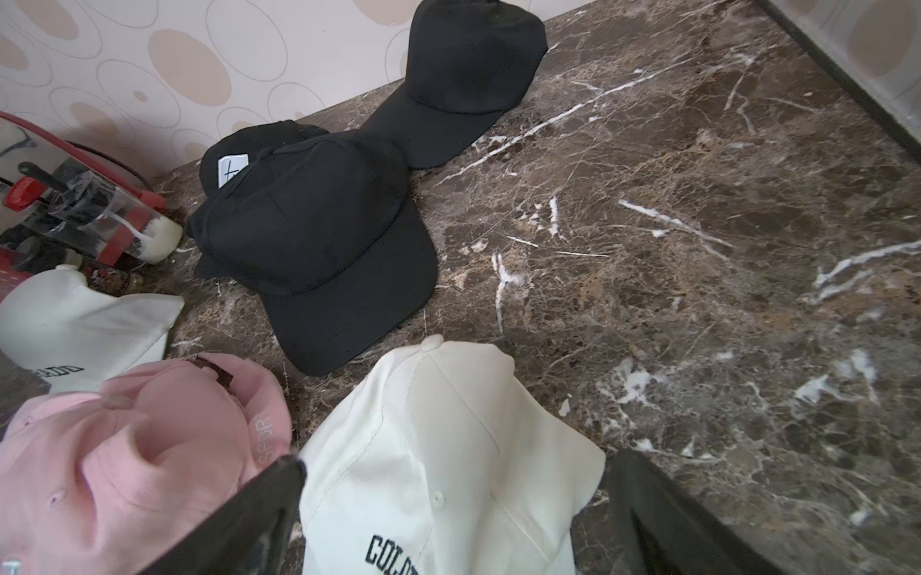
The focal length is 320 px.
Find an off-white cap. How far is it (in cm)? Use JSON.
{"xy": [452, 480], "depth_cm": 15.4}
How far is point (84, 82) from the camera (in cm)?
50.8
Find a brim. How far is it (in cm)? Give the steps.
Pixel: (327, 322)
Endpoints: (280, 343), (432, 245)
Apparent size = √((432 - 280)² + (343 - 245)²) = 181 px
Physical size ≈ 17.1 cm
Depth = focal length × physical size / apparent size = 320 × 17.1 / 181 = 30.2 cm
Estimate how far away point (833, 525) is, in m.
0.158
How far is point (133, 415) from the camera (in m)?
0.197
